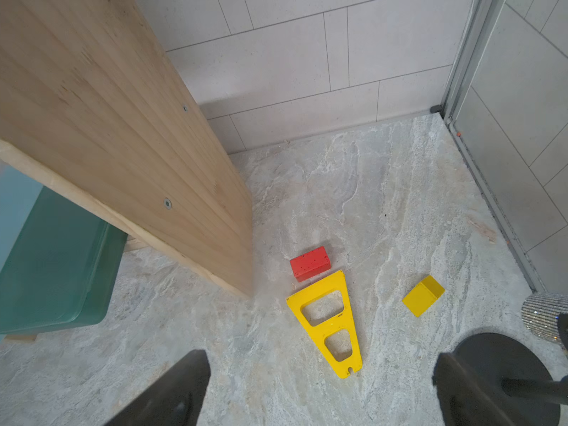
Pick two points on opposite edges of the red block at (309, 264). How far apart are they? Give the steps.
Actual size ≈ 5.9 cm
Edge pixels: (292, 272), (328, 256)
Size in pixels = √((328 - 292)² + (272 - 256)²) = 39 px
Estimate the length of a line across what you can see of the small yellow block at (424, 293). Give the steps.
Actual size ≈ 5.5 cm
Edge pixels: (409, 309), (437, 281)
Size in pixels = √((437 - 409)² + (309 - 281)²) = 40 px
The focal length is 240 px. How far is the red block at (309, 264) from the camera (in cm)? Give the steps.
Depth = focal length · actual size / size in pixels = 240 · 5.9 / 39 = 36.3 cm
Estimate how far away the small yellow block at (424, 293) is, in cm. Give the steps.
Depth = focal length · actual size / size in pixels = 240 · 5.5 / 40 = 33.0 cm
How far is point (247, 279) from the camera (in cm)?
38.4
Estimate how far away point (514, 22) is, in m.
0.354
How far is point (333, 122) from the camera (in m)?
0.532
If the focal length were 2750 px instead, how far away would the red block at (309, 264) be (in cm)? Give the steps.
Depth = focal length · actual size / size in pixels = 2750 · 5.9 / 39 = 416.0 cm
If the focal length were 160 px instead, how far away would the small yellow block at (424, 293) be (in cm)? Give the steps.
Depth = focal length · actual size / size in pixels = 160 · 5.5 / 40 = 22.0 cm
